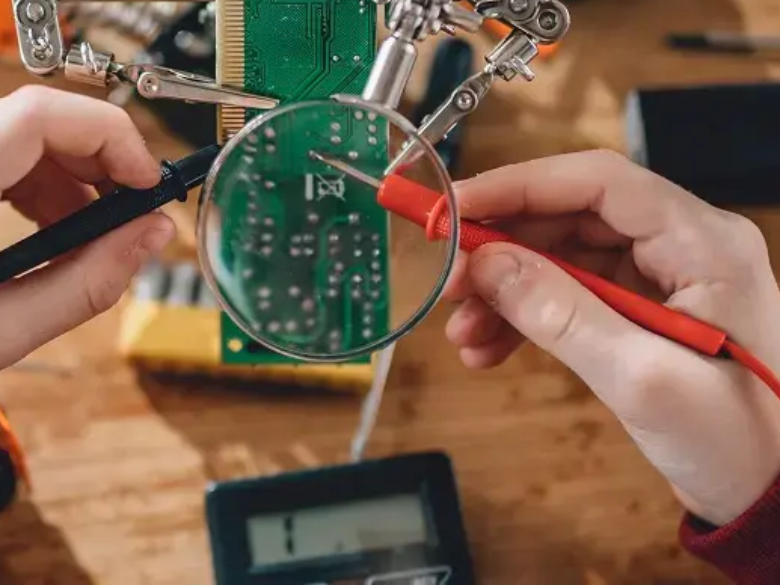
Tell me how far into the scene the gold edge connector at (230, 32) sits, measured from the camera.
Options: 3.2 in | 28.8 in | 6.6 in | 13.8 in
13.8 in
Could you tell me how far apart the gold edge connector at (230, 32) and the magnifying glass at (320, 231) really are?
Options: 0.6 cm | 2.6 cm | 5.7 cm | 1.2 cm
5.7 cm
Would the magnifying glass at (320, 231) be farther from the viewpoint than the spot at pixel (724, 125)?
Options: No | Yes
No
